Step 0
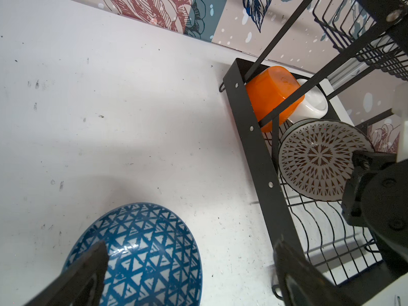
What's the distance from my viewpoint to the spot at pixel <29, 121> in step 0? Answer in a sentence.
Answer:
The camera sees the spot at pixel <29, 121> in step 0 at a depth of 21.2 cm.
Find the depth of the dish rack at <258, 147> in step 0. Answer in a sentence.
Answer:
The z-distance from the camera to the dish rack at <258, 147> in step 0 is 30.3 cm.
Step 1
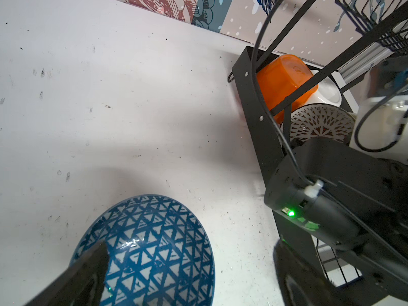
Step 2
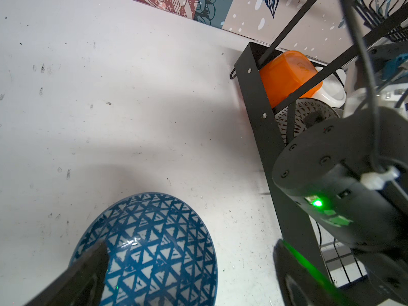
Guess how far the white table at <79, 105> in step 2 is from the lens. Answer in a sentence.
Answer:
The camera depth at the white table at <79, 105> in step 2 is 22.9 cm.
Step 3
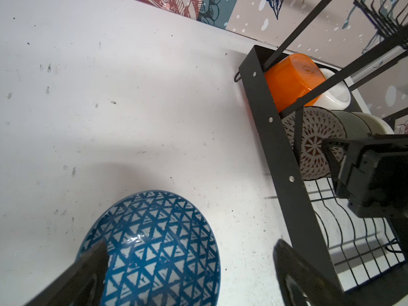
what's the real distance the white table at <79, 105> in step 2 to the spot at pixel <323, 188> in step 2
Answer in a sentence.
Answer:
distance from the white table at <79, 105> in step 2 to the spot at pixel <323, 188> in step 2 is roughly 28.7 cm
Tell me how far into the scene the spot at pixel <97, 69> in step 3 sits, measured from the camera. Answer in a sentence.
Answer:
By my estimate, the spot at pixel <97, 69> in step 3 is 26.1 cm from the camera.
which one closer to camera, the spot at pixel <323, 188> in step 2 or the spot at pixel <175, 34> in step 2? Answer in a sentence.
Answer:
Of the spot at pixel <323, 188> in step 2 and the spot at pixel <175, 34> in step 2, the one in front from the camera's view is the spot at pixel <323, 188> in step 2.
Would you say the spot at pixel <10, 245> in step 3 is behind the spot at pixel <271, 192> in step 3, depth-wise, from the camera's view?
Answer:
No
